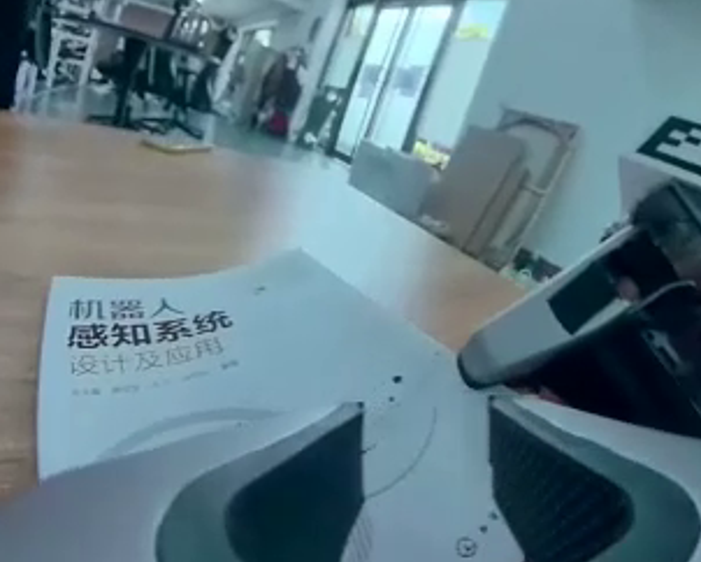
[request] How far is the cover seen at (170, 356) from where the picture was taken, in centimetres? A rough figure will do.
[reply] 20 cm
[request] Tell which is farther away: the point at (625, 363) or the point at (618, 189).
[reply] The point at (618, 189)
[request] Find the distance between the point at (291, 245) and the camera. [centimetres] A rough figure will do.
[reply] 41 cm
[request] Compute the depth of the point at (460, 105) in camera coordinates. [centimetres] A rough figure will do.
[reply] 318 cm
